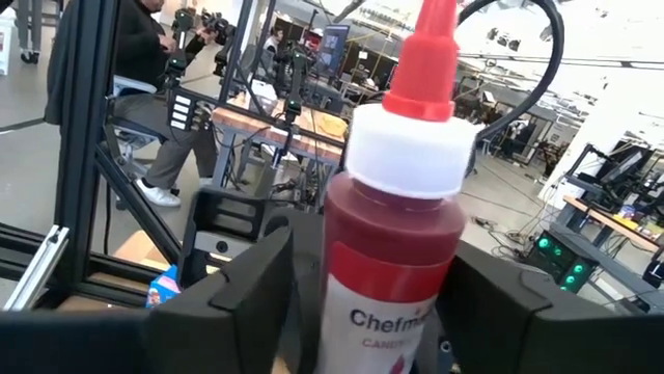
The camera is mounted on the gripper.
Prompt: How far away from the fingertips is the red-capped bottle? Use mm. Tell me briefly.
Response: 40 mm.

